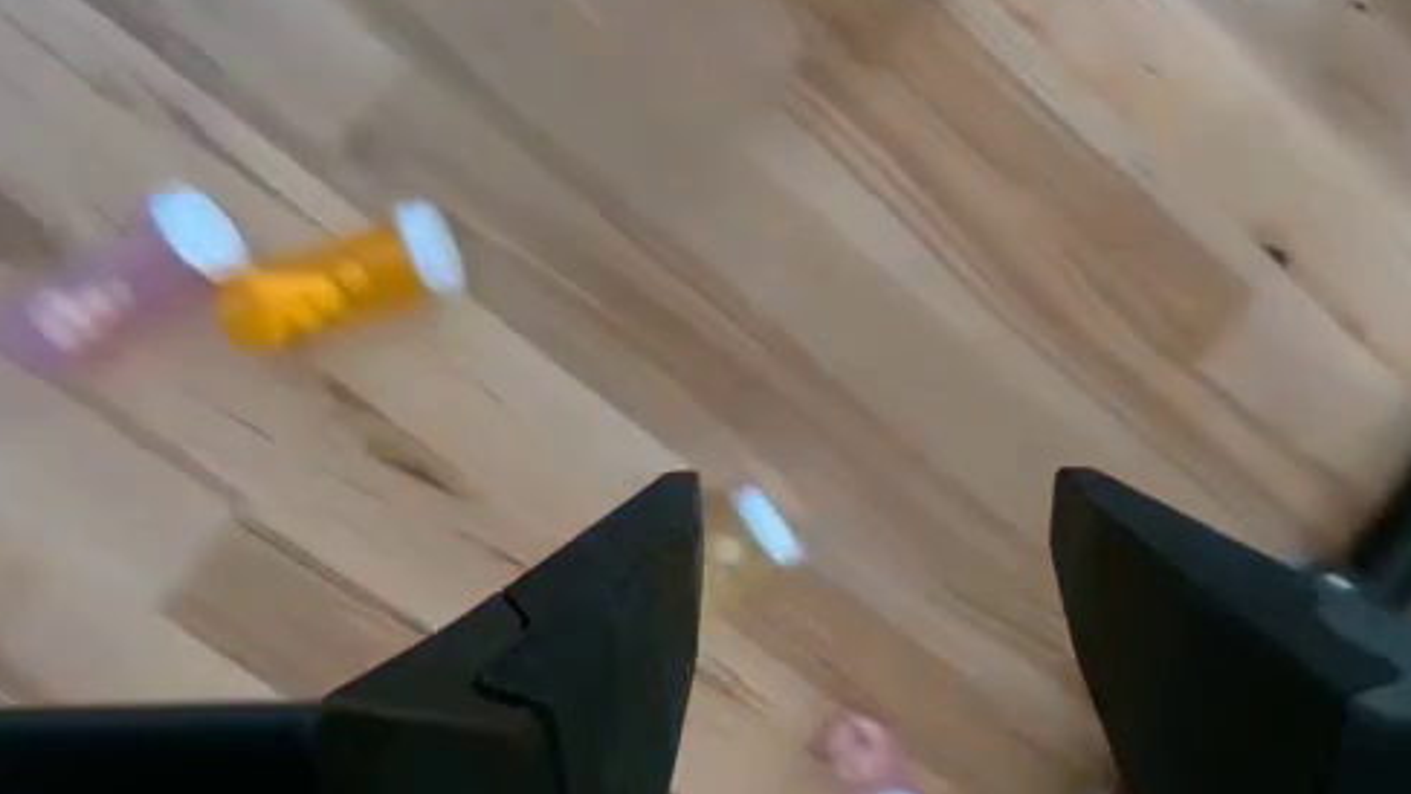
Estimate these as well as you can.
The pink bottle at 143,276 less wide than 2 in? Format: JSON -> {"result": true}
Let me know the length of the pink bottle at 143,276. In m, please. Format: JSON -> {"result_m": 0.072}
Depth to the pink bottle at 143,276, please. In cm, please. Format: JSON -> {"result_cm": 27.4}
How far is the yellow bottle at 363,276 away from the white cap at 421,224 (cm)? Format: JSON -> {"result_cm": 2.3}
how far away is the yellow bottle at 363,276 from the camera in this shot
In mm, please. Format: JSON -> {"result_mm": 277}
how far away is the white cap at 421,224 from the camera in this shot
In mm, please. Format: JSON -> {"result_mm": 283}
